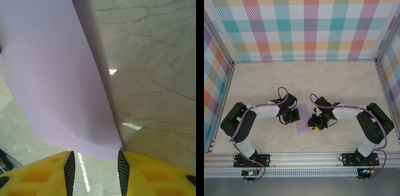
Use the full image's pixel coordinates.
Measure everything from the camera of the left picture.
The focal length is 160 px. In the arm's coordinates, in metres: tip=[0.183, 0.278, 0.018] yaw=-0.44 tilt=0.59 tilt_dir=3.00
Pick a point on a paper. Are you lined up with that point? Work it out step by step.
Paper: at (46, 73)
Where the gripper would land: (105, 146)
Offset right in the image ≈ -0.040 m
Offset up in the image ≈ 0.041 m
Image right, in the arm's axes = (cos(yaw), sin(yaw)) = (cos(-0.44), sin(-0.44)) = (0.905, -0.426)
Image up, in the arm's axes = (-sin(yaw), cos(yaw)) = (0.426, 0.905)
Move = offset right * image right + offset up * image up = -0.040 * (0.905, -0.426) + 0.041 * (0.426, 0.905) = (-0.019, 0.054) m
Target = tip + move = (0.183, 0.278) + (-0.019, 0.054) = (0.164, 0.332) m
Distance to move = sqrt((-0.019)^2 + 0.054^2) = 0.057 m
Lined up (within 0.02 m)? 0.057 >= 0.02, so no
